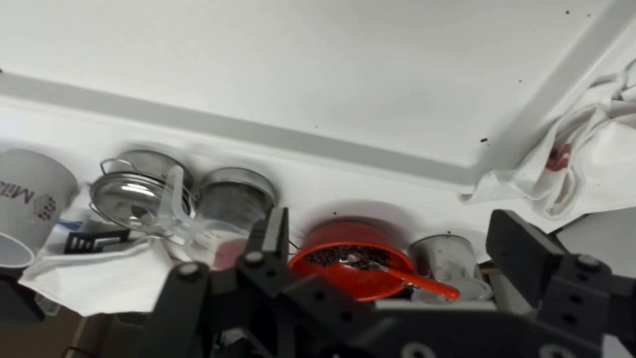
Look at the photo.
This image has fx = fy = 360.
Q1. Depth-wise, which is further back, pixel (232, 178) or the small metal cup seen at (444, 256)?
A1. the small metal cup seen at (444, 256)

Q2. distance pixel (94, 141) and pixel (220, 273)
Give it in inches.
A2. 13.5 inches

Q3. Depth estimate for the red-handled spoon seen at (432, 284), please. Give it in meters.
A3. 0.423 meters

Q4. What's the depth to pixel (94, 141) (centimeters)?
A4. 38.0 centimeters

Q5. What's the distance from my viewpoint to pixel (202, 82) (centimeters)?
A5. 32.2 centimeters

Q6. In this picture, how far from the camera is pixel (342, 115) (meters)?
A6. 0.346 meters

